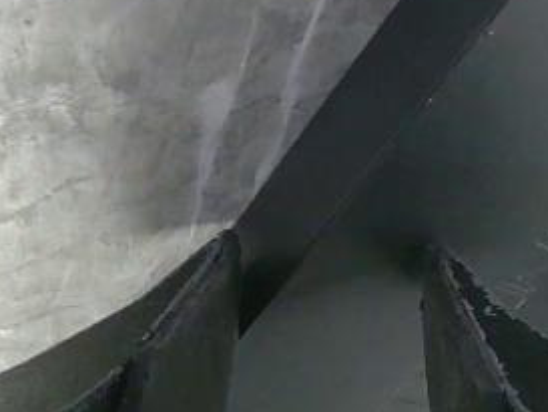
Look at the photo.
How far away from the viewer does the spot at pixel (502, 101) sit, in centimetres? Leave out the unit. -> 12.9
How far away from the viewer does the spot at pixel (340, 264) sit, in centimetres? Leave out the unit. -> 14.5
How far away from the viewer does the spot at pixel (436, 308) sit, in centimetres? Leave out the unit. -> 12.7
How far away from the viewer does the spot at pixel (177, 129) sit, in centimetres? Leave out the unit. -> 14.7
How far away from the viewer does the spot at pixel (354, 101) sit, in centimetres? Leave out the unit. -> 14.3
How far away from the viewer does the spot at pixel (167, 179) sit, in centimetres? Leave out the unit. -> 15.4
